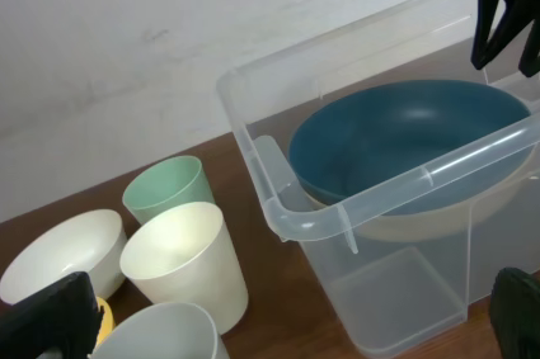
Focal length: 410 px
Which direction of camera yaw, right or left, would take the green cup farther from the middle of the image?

right

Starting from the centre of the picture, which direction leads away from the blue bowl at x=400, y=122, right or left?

left

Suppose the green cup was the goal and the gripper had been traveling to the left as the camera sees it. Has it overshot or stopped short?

stopped short

